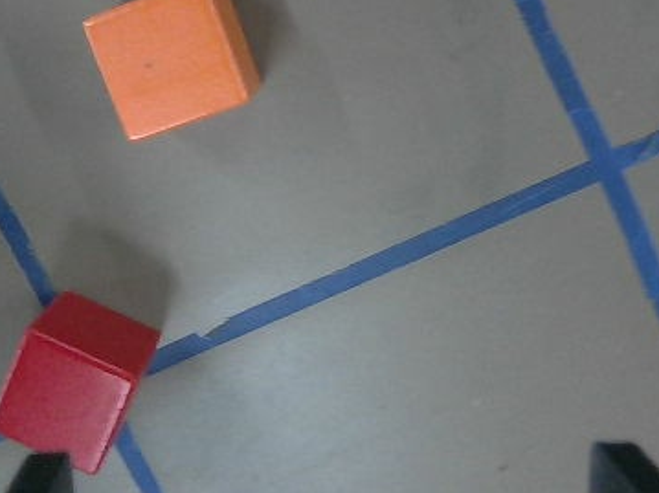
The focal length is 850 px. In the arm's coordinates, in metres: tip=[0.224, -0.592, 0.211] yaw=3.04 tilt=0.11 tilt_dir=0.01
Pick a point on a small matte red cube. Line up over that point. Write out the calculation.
Small matte red cube: at (81, 361)
Spot straight below the gripper: (344, 232)
Offset right in the picture: about -0.103 m
Offset up in the picture: about -0.043 m
Picture right, in the arm's axes = (cos(yaw), sin(yaw)) = (cos(3.04), sin(3.04)) = (-0.995, 0.101)
Picture up, in the arm's axes = (-sin(yaw), cos(yaw)) = (-0.101, -0.995)
Move = offset right * picture right + offset up * picture up = -0.103 * (-0.995, 0.101) + (-0.043) * (-0.101, -0.995) = (0.107, 0.032) m
Target = tip + move = (0.224, -0.592) + (0.107, 0.032) = (0.331, -0.560) m
Distance to move = sqrt(0.107^2 + 0.032^2) = 0.112 m
Lined up before the move (within 0.02 m)? 0.112 >= 0.02, so no
